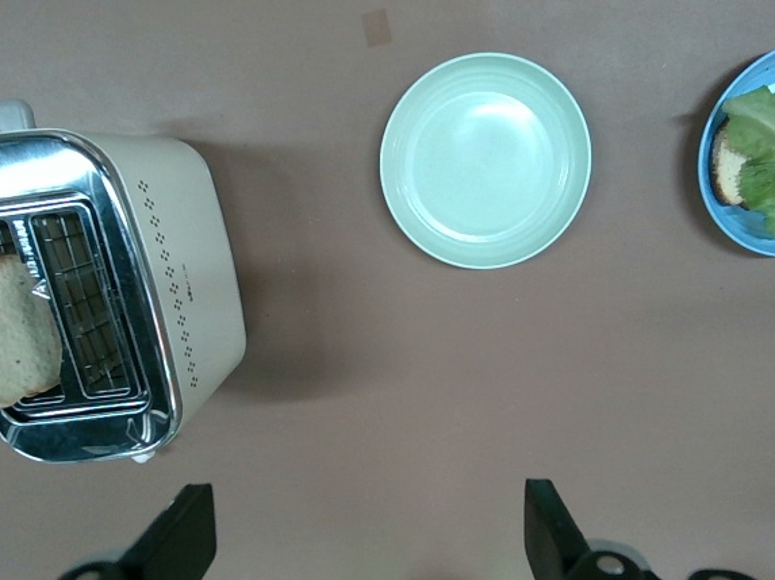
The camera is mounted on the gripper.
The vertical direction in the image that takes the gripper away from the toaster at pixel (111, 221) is down.
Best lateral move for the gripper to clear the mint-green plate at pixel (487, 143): left.
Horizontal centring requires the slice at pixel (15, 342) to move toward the right.
